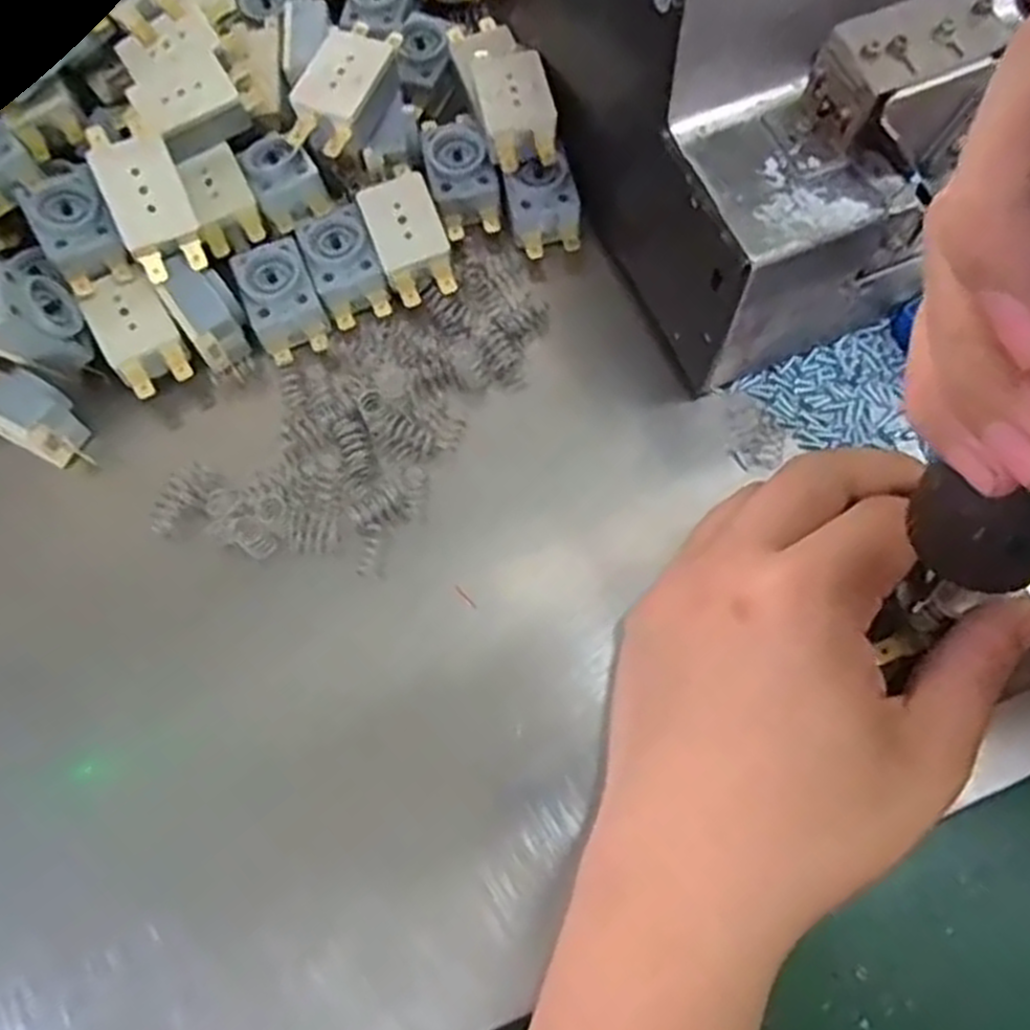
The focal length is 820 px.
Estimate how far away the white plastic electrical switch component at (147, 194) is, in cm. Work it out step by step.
Edges: (95, 125), (162, 283)
Real size: about 6.3 cm
Apparent size = sqrt((162 - 95)^2 + (283 - 125)^2) = 172 px
Depth = focal length * real size / apparent size = 820 * 6.3 / 172 = 30.0 cm
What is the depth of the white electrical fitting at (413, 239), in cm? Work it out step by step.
Edges: (401, 173), (449, 295)
Real size: about 5.0 cm
Apparent size = sqrt((449 - 401)^2 + (295 - 173)^2) = 131 px
Depth = focal length * real size / apparent size = 820 * 5.0 / 131 = 31.3 cm
